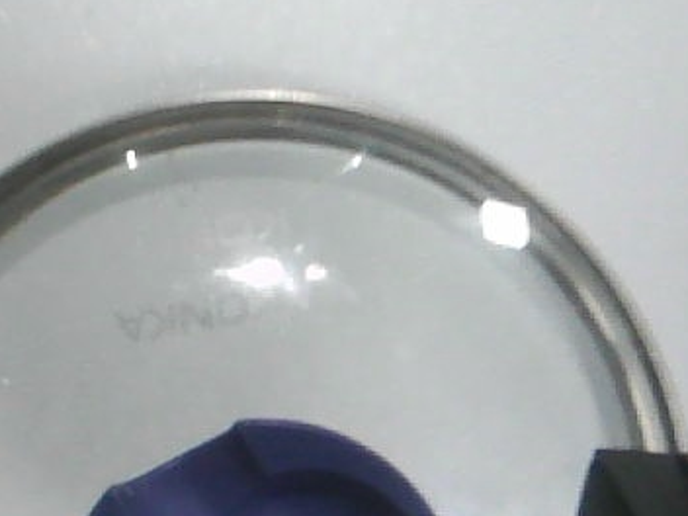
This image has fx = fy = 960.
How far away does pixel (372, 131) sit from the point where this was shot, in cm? 20.2
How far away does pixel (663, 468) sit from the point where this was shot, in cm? 10.2
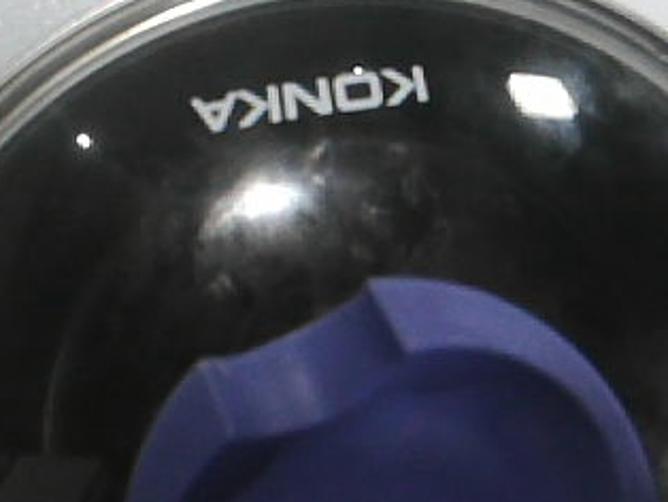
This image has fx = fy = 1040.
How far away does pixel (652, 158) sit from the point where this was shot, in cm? 16.3
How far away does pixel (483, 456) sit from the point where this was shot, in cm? 11.8
